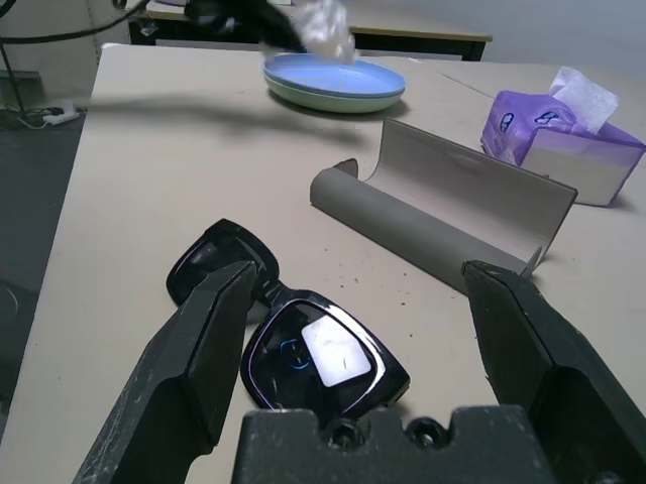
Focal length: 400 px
By my estimate, the sunglasses at x=294, y=334 are 6.7 inches from the camera.
By my estimate, the surface at x=170, y=228 is 9.6 inches from the camera.
By my estimate, the surface at x=293, y=445 is 2.4 inches from the camera.
By my estimate, the surface at x=42, y=157 is 76.1 inches from the camera.
By my estimate, the surface at x=620, y=413 is 2.6 inches from the camera.
By my estimate, the surface at x=421, y=136 is 12.1 inches from the camera.
